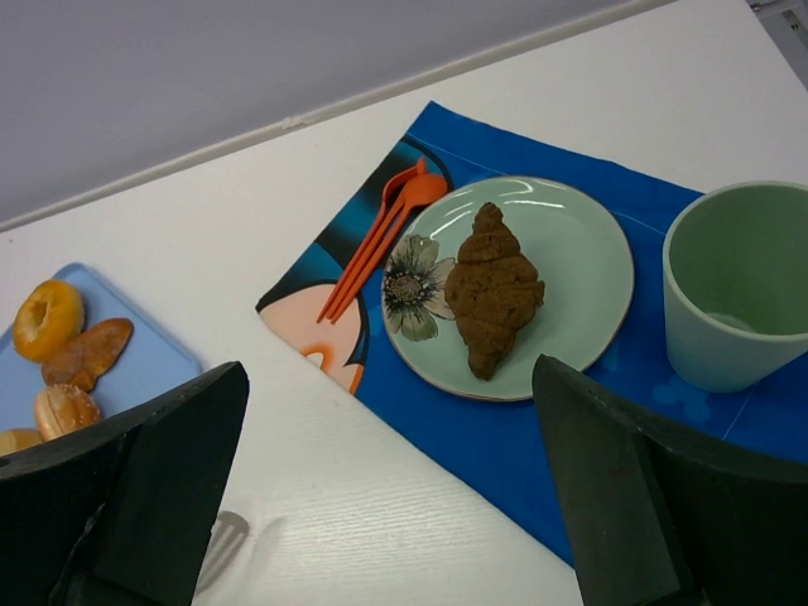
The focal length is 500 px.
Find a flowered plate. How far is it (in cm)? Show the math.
Location: (573, 240)
Endpoints: (394, 345), (620, 227)
Size in the image = √((620 - 394)² + (345 - 227)²) = 255 px
Actual size ≈ 19.7 cm
Depth = focal length · actual size / size in the image = 500 · 19.7 / 255 = 38.6 cm
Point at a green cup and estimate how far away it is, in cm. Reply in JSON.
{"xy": [736, 246], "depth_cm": 28.3}
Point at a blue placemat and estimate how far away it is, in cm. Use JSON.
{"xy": [486, 442], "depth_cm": 35.8}
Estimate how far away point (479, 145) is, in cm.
48.4
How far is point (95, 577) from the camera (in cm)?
8.0
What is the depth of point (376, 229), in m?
0.48
